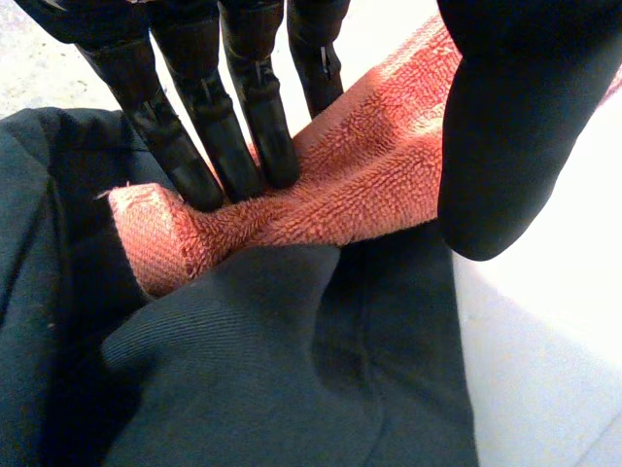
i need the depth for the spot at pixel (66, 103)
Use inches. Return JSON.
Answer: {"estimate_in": 18.7}
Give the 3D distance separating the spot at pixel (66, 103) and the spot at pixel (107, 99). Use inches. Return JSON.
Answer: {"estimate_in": 1.9}
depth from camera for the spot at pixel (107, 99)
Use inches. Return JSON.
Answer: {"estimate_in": 19.2}
